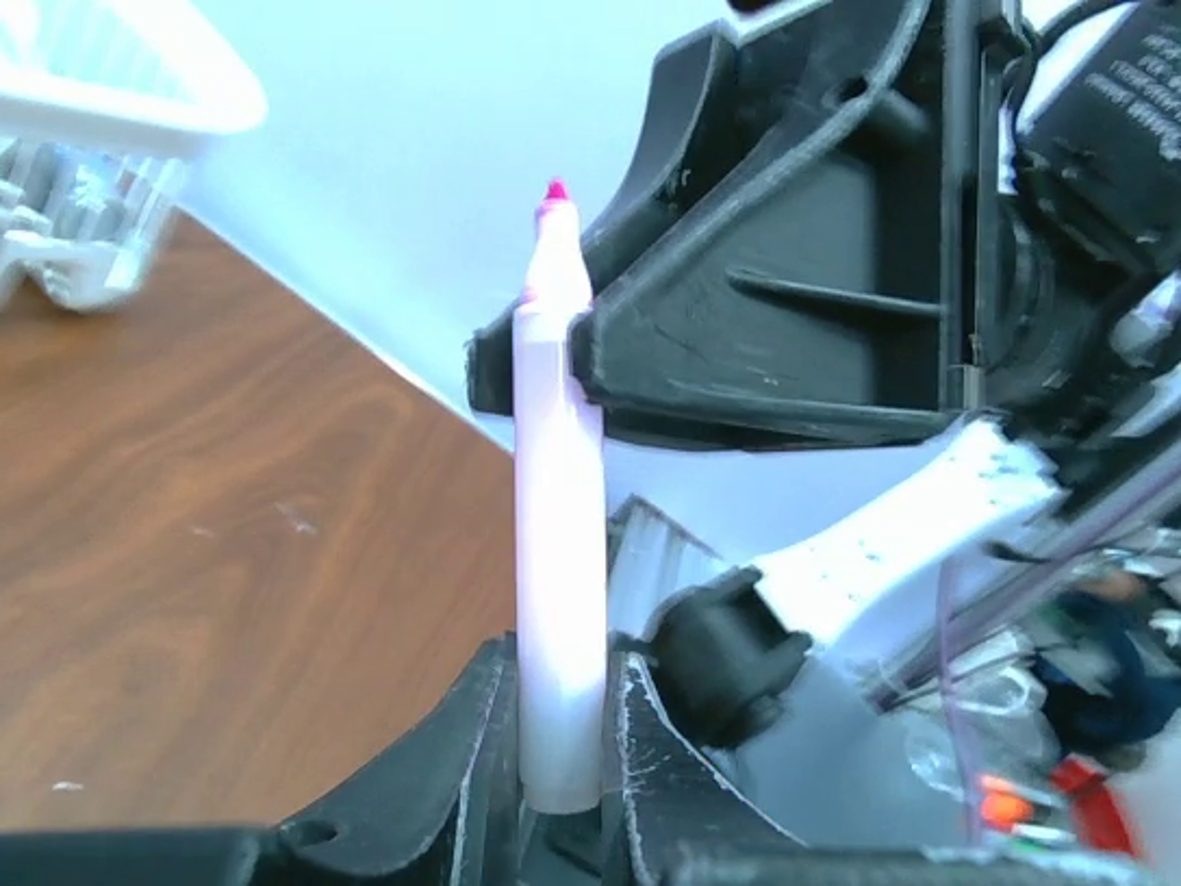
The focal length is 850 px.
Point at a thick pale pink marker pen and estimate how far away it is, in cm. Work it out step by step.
Location: (559, 465)
Opposite edges: (515, 499), (604, 497)
Apparent size = √((604 − 515)² + (499 − 497)²) = 89 px
Real size ≈ 1.3 cm
Depth = focal length × real size ÷ apparent size = 850 × 1.3 ÷ 89 = 12.4 cm
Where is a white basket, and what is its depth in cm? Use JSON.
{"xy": [61, 118], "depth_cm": 38.7}
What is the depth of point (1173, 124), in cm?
21.1
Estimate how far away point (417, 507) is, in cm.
60.3
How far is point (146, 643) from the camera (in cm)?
40.5
